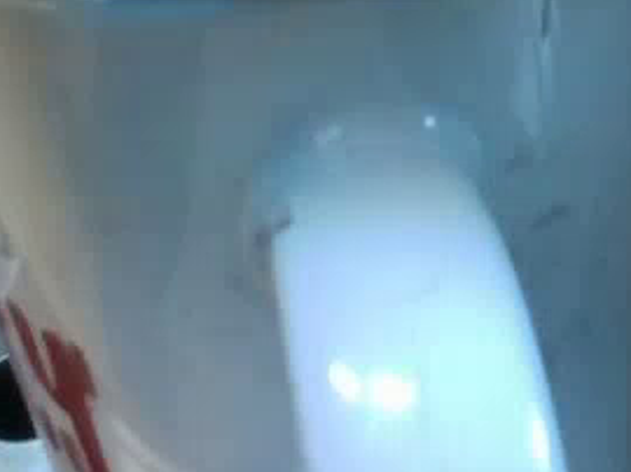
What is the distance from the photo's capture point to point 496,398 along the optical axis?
0.292ft

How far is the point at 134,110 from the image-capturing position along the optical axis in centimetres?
10.2

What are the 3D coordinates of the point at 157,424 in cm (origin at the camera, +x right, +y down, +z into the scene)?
(-1.3, 1.6, 12.2)

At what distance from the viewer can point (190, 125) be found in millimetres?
103

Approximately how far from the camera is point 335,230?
0.097 m

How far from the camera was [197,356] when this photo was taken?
11.5 cm

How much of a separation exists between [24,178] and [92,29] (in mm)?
17

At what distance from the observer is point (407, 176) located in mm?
101

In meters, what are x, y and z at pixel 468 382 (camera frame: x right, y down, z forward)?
(0.009, 0.009, 0.089)

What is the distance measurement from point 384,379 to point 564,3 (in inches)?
1.41

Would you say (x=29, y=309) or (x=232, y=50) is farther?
(x=29, y=309)

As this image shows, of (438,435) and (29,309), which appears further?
(29,309)

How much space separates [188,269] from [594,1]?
0.123 ft

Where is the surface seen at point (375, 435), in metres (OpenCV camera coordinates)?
(0.004, 0.012, 0.087)

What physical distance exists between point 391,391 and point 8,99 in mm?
38

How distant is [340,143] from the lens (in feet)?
0.336

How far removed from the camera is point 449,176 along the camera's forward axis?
0.337 feet

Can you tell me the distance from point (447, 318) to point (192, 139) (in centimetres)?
2.5

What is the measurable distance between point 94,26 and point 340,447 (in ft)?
0.111

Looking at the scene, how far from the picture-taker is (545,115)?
0.366ft
